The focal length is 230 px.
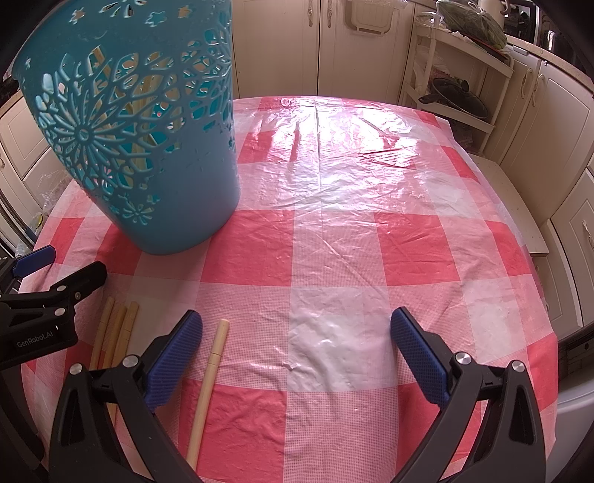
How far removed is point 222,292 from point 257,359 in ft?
0.140

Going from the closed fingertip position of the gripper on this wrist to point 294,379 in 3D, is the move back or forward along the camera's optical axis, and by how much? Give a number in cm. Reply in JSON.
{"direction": "back", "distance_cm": 3.3}

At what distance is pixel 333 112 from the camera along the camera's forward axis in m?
0.241

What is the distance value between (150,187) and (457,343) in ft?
0.597

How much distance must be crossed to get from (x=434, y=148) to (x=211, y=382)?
290 mm

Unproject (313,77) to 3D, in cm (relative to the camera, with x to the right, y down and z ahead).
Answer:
(6.8, -74.0, 78.2)

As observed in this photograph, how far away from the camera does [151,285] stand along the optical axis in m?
0.123

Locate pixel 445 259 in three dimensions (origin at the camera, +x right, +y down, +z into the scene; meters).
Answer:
(0.099, 0.007, 0.130)

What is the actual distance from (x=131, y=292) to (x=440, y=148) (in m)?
0.324

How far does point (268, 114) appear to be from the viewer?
0.240 m

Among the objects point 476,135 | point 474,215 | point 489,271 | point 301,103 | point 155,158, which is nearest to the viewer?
point 155,158

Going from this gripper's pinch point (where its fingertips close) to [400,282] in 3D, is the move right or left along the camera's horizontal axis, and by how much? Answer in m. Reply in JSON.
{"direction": "right", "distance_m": 0.060}

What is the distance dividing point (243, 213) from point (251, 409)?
12.2cm

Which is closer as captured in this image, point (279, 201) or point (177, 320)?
point (177, 320)

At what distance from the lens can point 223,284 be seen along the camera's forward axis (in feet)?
0.410

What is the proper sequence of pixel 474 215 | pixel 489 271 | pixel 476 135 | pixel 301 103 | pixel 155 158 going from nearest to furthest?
pixel 155 158, pixel 489 271, pixel 474 215, pixel 301 103, pixel 476 135

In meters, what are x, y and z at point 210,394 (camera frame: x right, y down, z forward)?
(-0.043, 0.072, 0.091)

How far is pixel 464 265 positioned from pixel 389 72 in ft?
3.215

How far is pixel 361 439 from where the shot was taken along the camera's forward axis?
0.077 meters

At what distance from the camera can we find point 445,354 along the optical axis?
6.5cm

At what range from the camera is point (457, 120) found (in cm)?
58.1

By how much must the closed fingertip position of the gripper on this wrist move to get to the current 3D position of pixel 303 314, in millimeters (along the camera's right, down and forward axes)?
(2, -3, -14)

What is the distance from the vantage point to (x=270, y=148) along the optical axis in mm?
198

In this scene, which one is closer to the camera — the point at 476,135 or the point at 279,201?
the point at 279,201

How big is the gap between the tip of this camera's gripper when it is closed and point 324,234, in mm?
51

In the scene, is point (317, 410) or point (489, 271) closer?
point (317, 410)

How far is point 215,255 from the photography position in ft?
0.445
